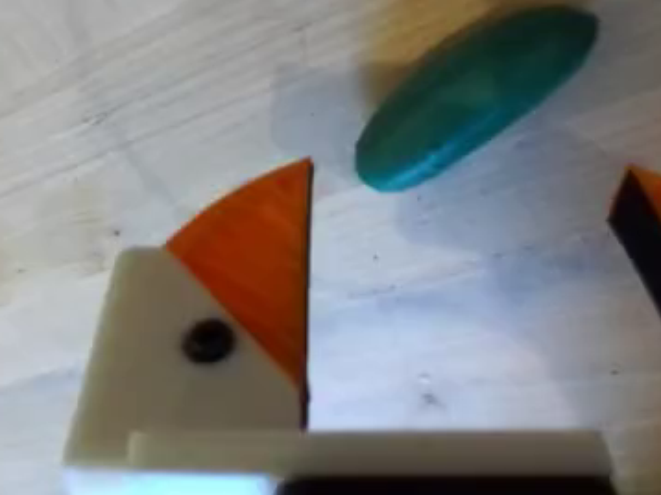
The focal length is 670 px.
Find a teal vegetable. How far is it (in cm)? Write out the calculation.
Position in the image: (493, 71)
Edge pixels: (357, 167), (580, 11)
Apparent size = sqrt((580 - 357)^2 + (167 - 11)^2) = 272 px
Real size: about 8.5 cm
Distance = focal length * real size / apparent size = 670 * 8.5 / 272 = 20.9 cm
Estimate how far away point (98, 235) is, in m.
0.304
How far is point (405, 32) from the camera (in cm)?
23.3
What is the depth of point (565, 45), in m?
0.204
